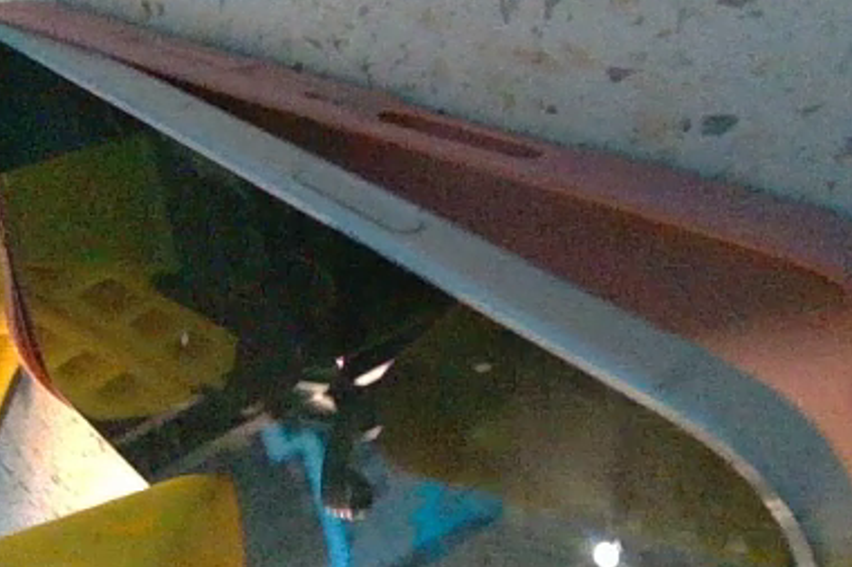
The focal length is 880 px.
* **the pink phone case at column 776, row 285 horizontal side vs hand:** right
